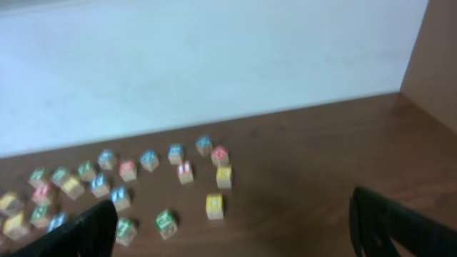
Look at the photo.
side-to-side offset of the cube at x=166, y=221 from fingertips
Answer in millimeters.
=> left: 112 mm
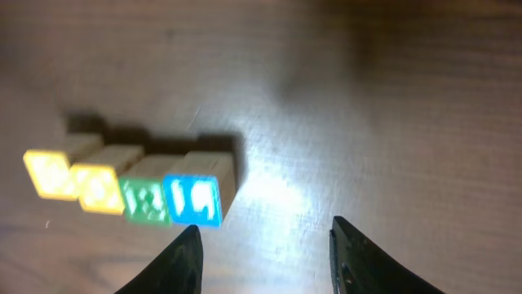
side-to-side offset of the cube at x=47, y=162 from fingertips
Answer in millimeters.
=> left: 124 mm
